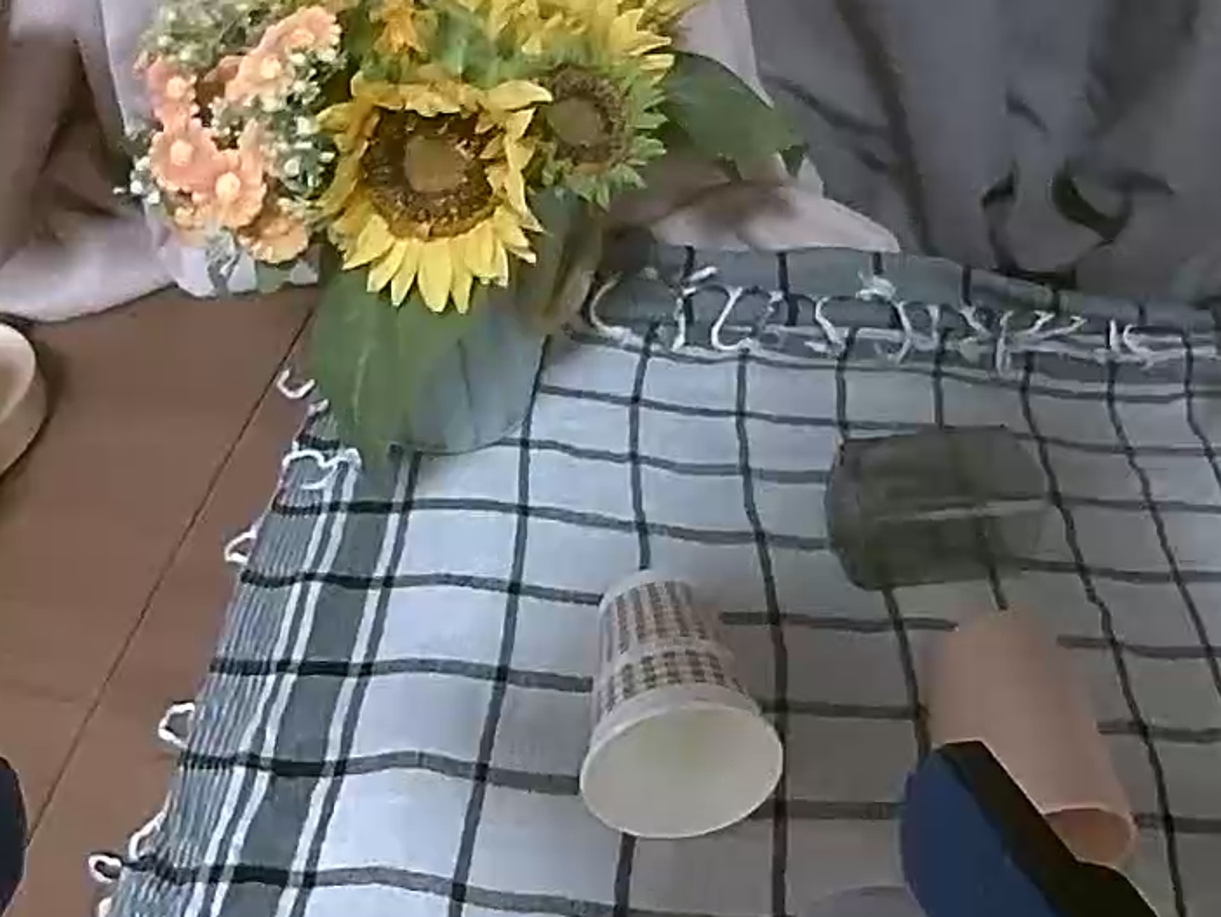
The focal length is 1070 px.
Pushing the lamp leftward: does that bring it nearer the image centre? no
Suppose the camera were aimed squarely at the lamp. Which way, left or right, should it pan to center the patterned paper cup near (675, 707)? right
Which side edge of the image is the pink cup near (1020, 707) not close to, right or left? left
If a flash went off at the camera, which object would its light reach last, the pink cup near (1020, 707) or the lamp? the lamp
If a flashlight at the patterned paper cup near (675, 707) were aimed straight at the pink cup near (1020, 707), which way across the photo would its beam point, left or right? right
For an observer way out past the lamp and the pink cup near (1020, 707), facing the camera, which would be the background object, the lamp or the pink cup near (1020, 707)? the pink cup
